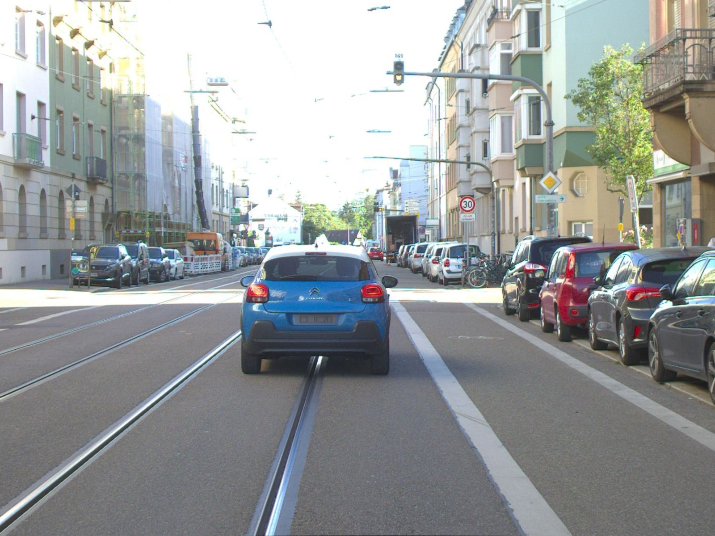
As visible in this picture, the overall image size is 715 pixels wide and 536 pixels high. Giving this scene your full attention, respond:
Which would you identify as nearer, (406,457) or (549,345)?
(406,457)

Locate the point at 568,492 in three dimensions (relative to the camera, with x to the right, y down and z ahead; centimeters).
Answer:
(132, 139, 955)

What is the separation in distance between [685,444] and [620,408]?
271 cm

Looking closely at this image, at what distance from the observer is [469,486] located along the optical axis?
9.59m

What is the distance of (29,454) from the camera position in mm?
10911

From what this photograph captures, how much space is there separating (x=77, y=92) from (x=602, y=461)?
5876cm

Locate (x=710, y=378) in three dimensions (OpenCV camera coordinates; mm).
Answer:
(3596, 1121, 15582)

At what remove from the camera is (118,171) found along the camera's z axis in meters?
75.1

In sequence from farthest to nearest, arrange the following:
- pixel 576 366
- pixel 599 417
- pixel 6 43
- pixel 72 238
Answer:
pixel 72 238 > pixel 6 43 > pixel 576 366 > pixel 599 417

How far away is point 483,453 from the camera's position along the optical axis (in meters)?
11.2

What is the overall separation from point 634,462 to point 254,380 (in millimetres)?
6303

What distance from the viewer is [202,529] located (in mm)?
8082

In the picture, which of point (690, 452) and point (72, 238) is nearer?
point (690, 452)

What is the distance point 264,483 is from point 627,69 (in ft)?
131

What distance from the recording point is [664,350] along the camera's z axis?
681 inches

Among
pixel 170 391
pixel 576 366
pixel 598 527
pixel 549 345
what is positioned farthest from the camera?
pixel 549 345

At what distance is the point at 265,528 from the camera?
811cm

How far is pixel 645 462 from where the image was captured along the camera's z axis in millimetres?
10962

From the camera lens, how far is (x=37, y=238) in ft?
193

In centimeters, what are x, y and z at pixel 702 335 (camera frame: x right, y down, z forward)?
(346, 67, 1534)

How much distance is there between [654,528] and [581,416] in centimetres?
528

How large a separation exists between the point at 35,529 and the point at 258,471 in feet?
6.84

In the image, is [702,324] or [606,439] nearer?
[606,439]
